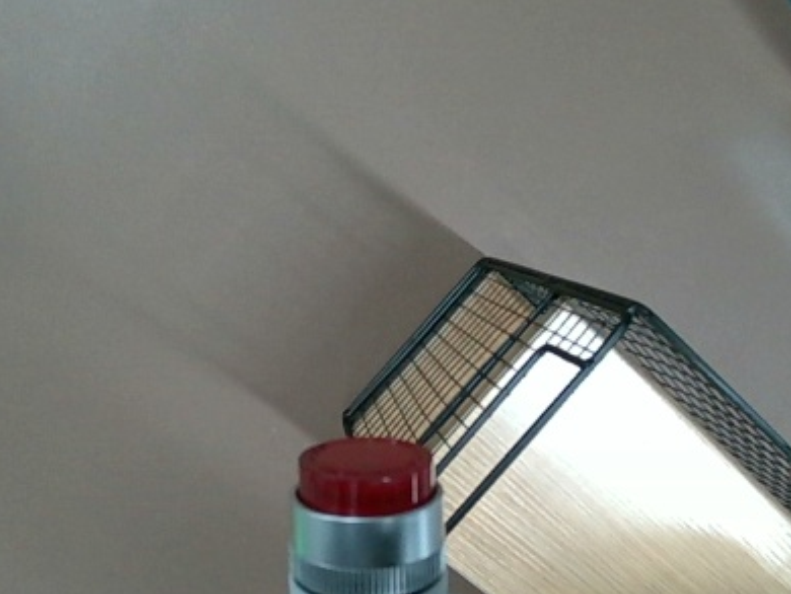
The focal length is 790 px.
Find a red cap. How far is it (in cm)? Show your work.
Position in the image: (349, 477)
Edge pixels: (301, 477), (435, 477)
Span in pixels = 435 - 301 = 134 px
Physical span: about 2.2 cm
Depth = focal length * physical span / span in pixels = 790 * 2.2 / 134 = 13.0 cm
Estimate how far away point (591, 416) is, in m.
0.432
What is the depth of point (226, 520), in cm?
57.5
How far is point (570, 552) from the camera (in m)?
0.449
